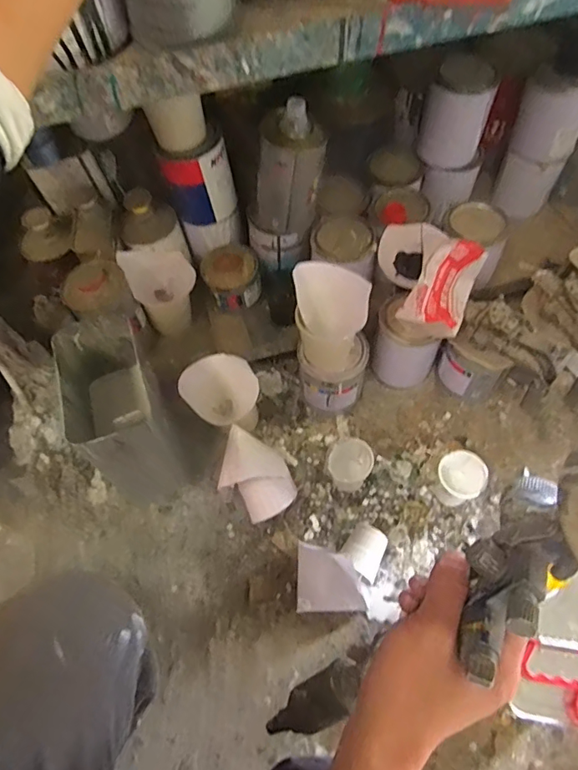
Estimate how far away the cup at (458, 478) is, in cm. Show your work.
Edges: (459, 449), (459, 505)
True span ~ 8.6 cm
Span in pixels = 505 - 449 = 56 px
Focal length ~ 490 px
Depth = focal length * true span / span in pixels = 490 * 8.6 / 56 = 75.2 cm
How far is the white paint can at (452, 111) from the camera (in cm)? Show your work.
Edges: (472, 54), (435, 168)
True span ~ 20.0 cm
Span in pixels = sqrt((472 - 435)**2 + (168 - 54)**2) = 120 px
Depth = focal length * true span / span in pixels = 490 * 20.0 / 120 = 81.7 cm
